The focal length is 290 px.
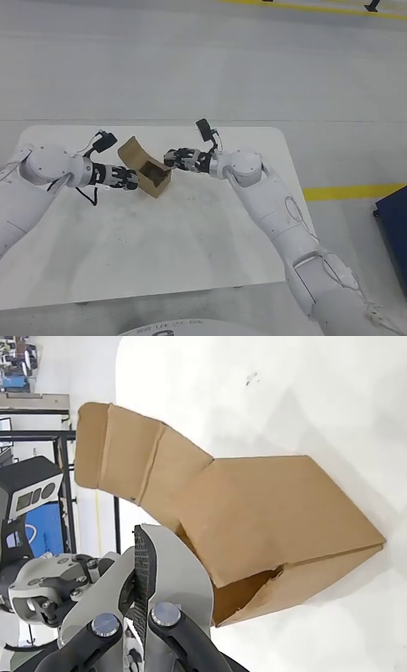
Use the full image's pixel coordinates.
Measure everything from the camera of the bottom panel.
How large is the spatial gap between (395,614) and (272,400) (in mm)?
173

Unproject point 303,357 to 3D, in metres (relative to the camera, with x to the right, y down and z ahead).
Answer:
(0.067, -0.101, 0.224)

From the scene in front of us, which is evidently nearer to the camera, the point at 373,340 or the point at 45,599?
the point at 373,340

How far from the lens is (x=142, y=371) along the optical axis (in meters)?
0.46

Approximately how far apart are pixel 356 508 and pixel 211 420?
180mm

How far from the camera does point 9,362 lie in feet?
12.74

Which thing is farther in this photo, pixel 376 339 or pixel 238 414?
pixel 238 414

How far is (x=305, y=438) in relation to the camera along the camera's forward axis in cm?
22.8

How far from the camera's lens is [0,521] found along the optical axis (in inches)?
9.02

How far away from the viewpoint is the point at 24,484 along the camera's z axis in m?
0.21

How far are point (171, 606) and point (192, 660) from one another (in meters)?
0.02

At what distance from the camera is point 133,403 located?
50.5 cm

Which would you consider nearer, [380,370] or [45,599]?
[380,370]

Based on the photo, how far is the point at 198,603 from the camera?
0.09 metres

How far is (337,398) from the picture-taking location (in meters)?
0.20

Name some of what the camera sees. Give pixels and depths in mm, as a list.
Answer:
- carton (271, 514): 162 mm

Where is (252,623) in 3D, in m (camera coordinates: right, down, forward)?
(0.048, 0.121, 0.291)

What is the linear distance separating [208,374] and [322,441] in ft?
0.52
